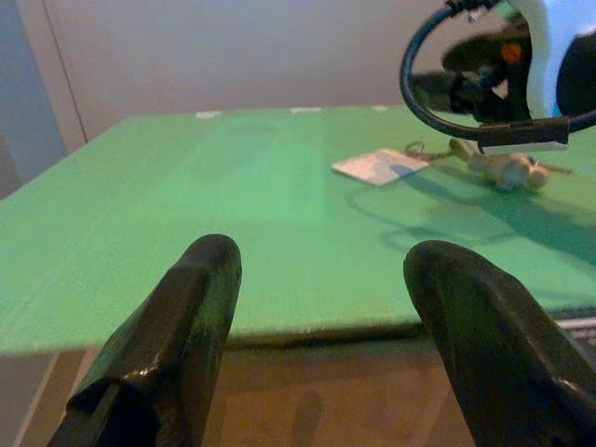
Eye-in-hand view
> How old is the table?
I can't tell the table's age from a photo.
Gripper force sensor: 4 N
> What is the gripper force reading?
4 N
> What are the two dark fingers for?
They are normally used to grip and hold objects.
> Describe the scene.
Two dark gripper fingers reach toward a green tabletop with a pale wall behind it. A flat, pale square piece and a tan, lumpy object lie toward the right side of the table. Above them, at the upper right, is a white and black device with a dark cable.
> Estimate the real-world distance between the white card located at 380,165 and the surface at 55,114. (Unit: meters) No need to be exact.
0.60 meters.
